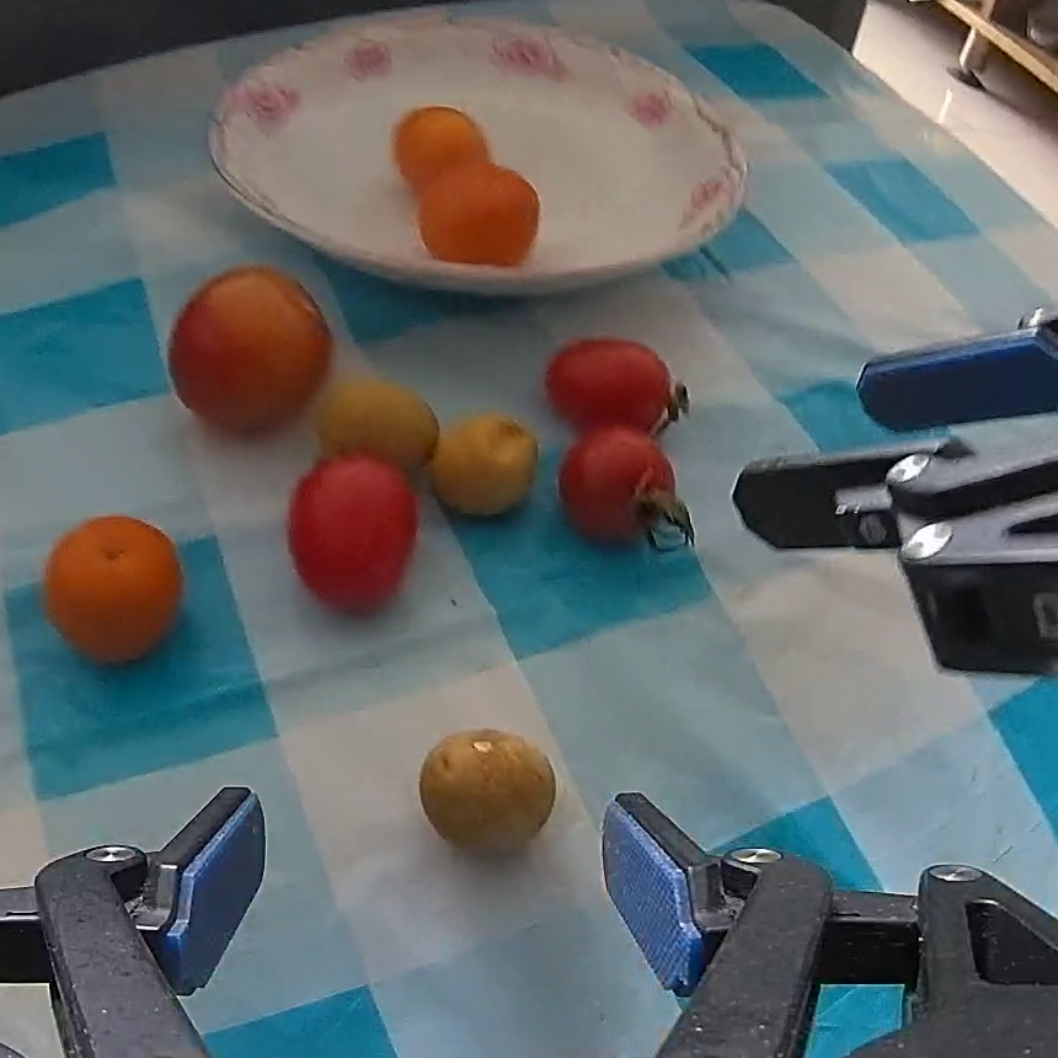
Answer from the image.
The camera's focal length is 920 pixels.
Would pulling the red tomato at (350, 532) to the right bring it closer to the centre of the photo?
=> yes
Is it true that the red tomato at (350, 532) is anywhere but the right half of the image?
=> yes
